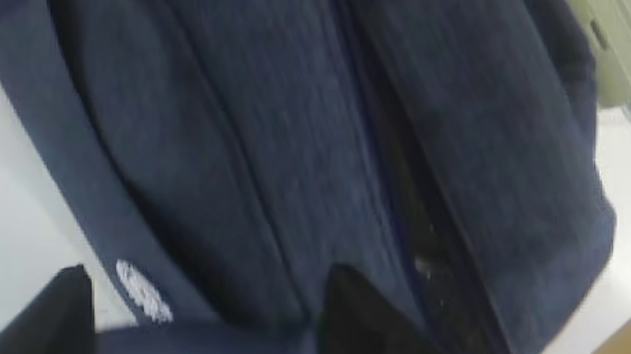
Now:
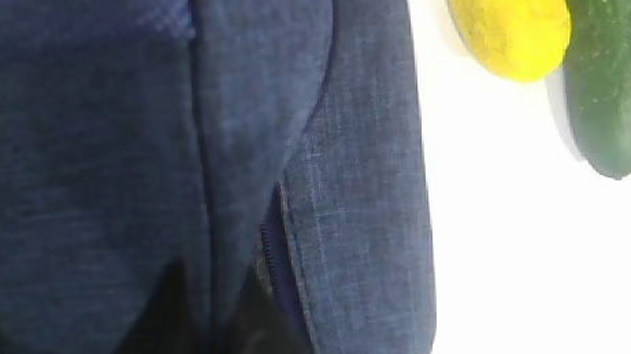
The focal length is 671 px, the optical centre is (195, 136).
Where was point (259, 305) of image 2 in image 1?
on the gripper
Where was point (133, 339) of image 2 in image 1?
on the gripper
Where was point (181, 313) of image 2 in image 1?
on the gripper
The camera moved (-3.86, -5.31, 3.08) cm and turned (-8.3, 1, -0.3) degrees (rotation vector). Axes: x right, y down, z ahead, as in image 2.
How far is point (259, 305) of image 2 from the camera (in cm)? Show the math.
Match in image 1: it moves with the camera, so can't triangulate
Depth ~ 9.9 cm
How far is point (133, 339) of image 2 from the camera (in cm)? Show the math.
Match in image 1: it moves with the camera, so can't triangulate
Depth ~ 9.0 cm
